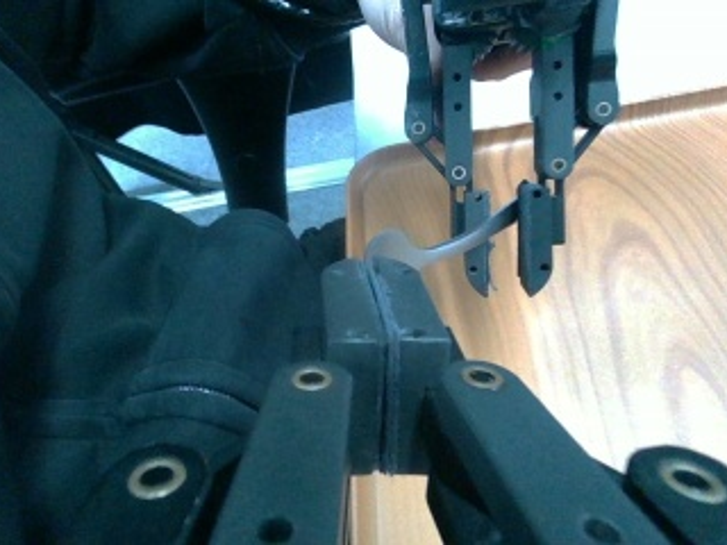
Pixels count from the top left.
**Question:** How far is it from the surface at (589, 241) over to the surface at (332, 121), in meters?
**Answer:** 1.56 meters.

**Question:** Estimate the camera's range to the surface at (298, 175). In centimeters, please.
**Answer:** 162 centimeters.

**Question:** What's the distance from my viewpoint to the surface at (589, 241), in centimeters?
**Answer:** 27 centimeters.

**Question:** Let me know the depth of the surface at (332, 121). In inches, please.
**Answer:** 68 inches.

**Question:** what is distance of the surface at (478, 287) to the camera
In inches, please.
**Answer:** 8 inches.

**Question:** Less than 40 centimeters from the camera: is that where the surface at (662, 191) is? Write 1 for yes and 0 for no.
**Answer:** 1

